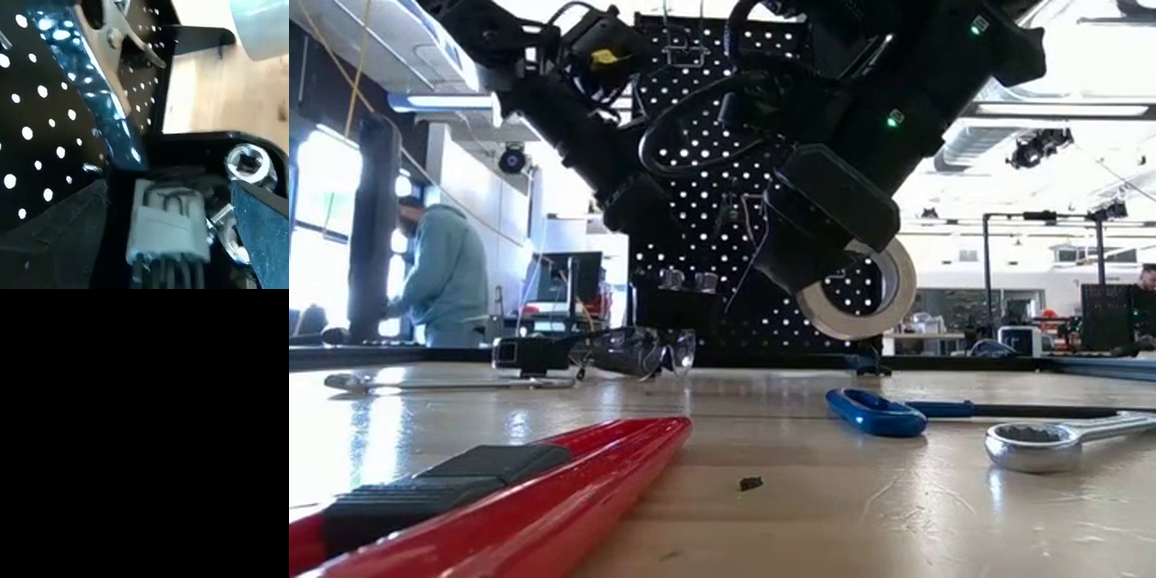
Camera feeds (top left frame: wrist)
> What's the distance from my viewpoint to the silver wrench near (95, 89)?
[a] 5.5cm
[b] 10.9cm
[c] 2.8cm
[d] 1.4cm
[b] 10.9cm
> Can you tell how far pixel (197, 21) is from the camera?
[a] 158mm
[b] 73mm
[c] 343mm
[c] 343mm
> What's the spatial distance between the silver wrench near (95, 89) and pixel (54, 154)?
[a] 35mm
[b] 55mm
[b] 55mm
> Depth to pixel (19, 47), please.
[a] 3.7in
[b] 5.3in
[b] 5.3in
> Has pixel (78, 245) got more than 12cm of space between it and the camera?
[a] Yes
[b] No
[b] No
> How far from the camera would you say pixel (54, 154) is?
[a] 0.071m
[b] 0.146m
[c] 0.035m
[b] 0.146m
